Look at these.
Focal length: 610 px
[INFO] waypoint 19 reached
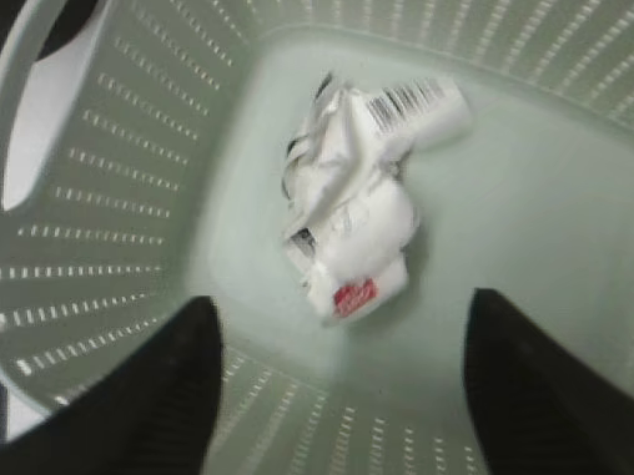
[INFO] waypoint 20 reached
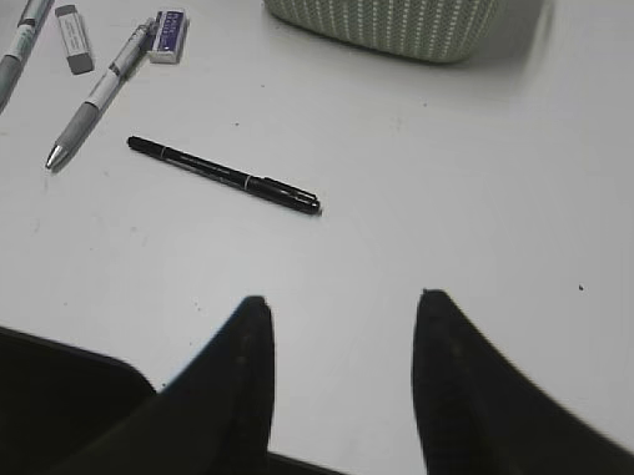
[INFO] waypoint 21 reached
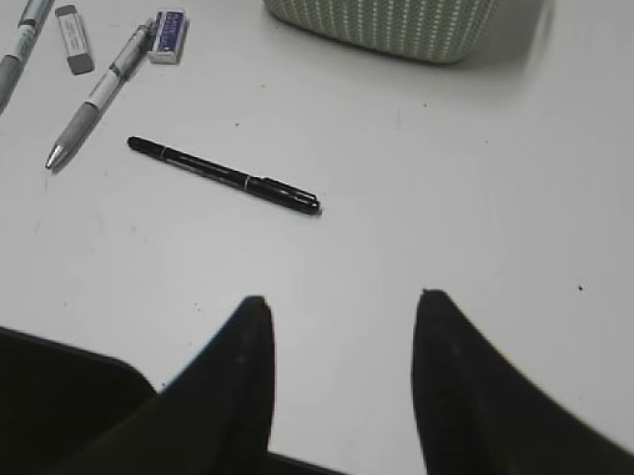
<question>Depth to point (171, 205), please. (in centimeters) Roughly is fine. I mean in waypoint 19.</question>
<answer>21</answer>
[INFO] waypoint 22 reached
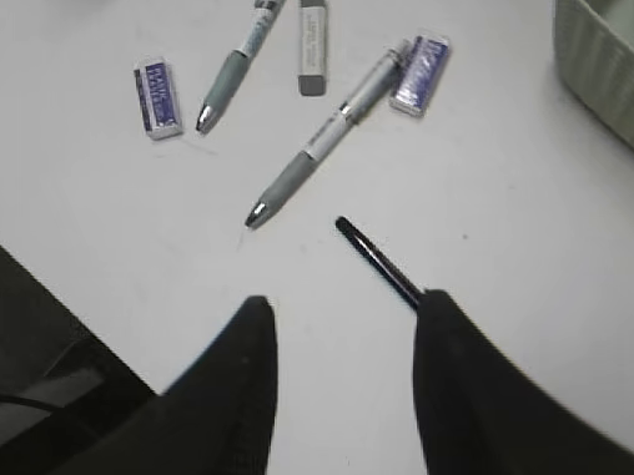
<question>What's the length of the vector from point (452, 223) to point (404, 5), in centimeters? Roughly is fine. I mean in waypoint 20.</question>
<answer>15</answer>
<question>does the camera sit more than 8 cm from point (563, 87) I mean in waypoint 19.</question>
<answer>Yes.</answer>
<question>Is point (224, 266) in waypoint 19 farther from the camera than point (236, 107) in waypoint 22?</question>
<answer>No.</answer>
